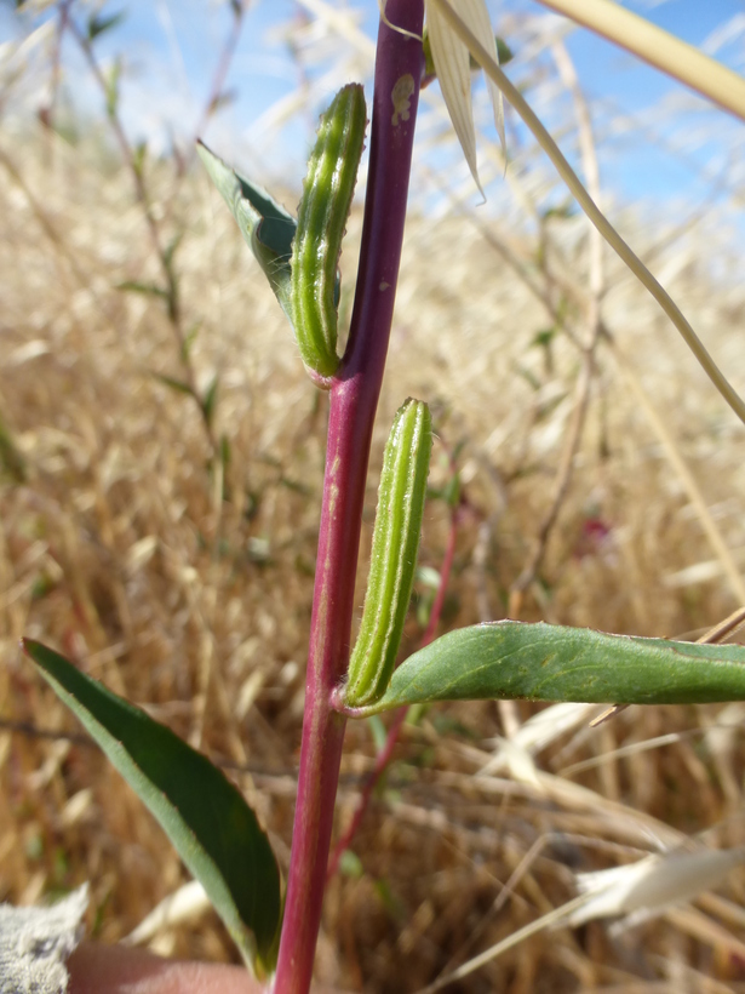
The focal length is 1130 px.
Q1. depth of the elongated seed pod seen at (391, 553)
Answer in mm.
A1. 80 mm

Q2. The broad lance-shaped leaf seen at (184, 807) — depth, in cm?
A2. 9.4 cm

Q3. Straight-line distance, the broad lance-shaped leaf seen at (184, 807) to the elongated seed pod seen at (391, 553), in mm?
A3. 31 mm

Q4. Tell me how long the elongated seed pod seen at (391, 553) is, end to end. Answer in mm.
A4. 22 mm

